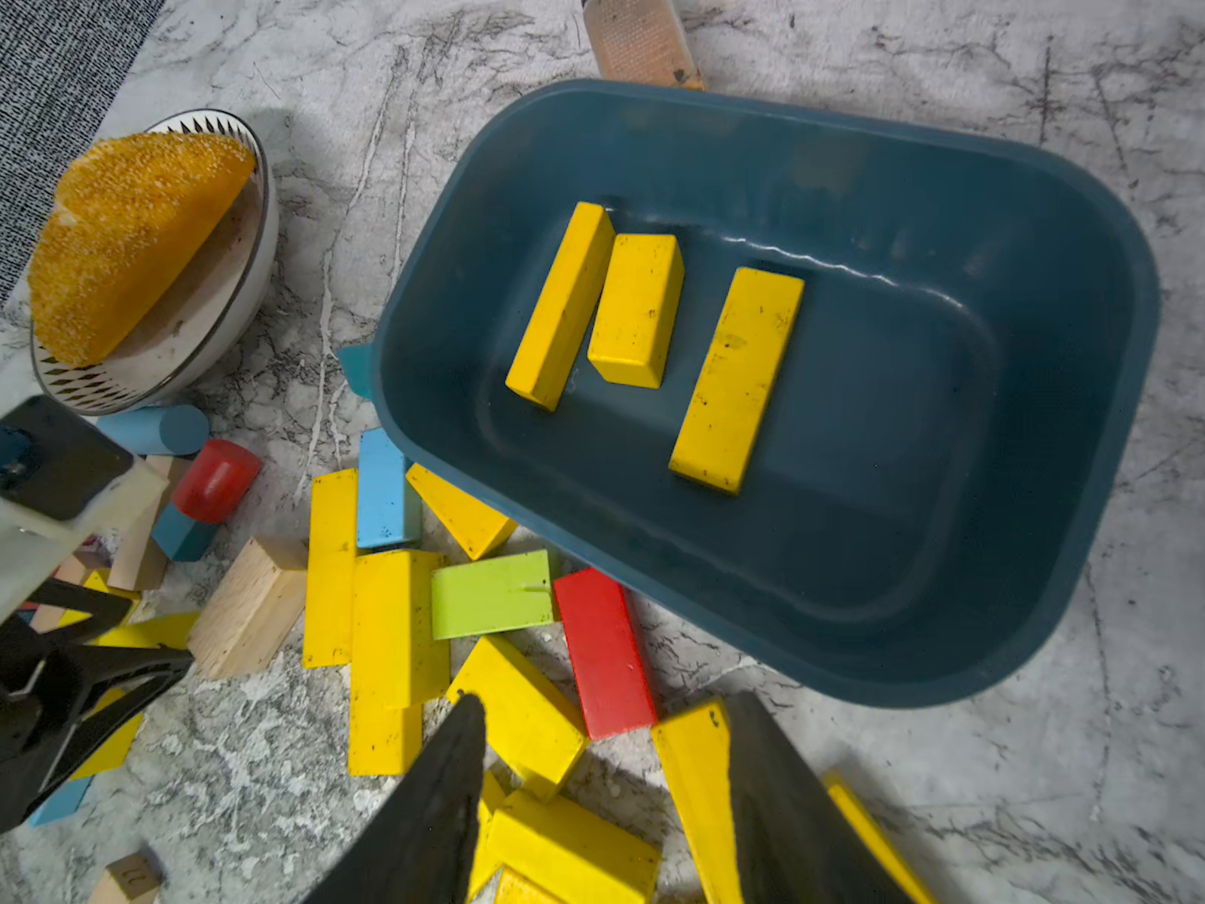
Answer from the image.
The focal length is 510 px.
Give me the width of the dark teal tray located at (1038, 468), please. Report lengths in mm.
~163 mm
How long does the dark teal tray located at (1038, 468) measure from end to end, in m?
~0.245 m
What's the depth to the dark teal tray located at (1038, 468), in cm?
~15.4 cm
